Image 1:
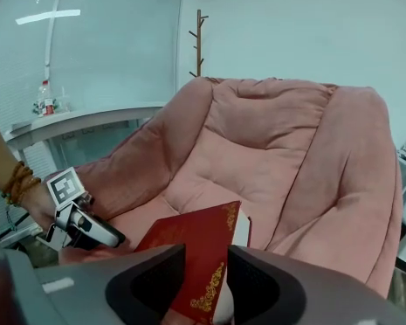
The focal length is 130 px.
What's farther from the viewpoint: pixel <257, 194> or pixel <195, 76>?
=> Pixel <195, 76>
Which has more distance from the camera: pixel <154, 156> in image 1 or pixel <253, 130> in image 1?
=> Pixel <154, 156> in image 1
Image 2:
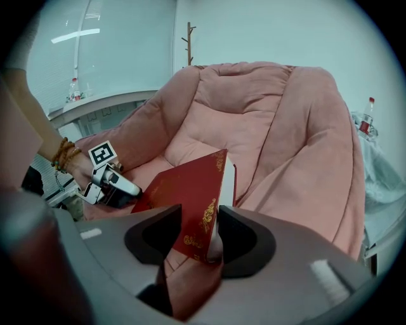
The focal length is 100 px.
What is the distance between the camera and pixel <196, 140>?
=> 37.3 centimeters
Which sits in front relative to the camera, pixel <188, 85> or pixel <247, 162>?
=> Pixel <247, 162>
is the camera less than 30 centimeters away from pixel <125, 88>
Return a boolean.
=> False
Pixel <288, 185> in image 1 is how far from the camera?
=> 24.7 centimeters
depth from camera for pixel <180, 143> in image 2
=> 37.4 centimeters
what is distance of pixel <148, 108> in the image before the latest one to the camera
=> 59.2 centimeters
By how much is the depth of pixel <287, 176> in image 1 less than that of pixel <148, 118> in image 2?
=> 9.2 centimeters
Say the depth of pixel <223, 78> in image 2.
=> 28.1 centimeters
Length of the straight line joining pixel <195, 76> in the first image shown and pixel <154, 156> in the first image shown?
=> 107.9 centimeters
